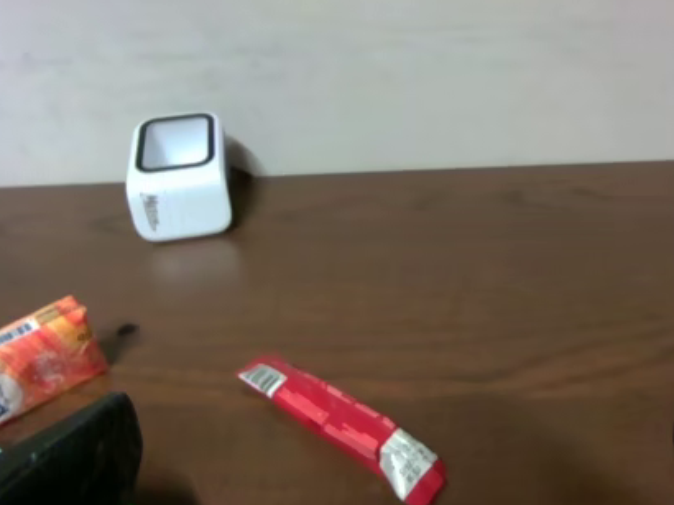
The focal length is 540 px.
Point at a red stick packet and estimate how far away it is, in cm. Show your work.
Position in the image: (334, 415)
Endpoints: (332, 440), (360, 403)
Apparent size = √((360 - 332)² + (440 - 403)²) = 46 px
Actual size ≈ 2.3 cm
Distance = focal length × actual size / apparent size = 540 × 2.3 / 46 = 27.0 cm
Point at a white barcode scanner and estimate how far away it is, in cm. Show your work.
Position in the image: (178, 162)
Endpoints: (127, 183), (228, 171)
Apparent size = √((228 - 127)² + (183 - 171)²) = 102 px
Actual size ≈ 8.7 cm
Distance = focal length × actual size / apparent size = 540 × 8.7 / 102 = 46.1 cm
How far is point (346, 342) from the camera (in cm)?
36.0
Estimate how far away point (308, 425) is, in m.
0.297
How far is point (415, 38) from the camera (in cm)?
52.9
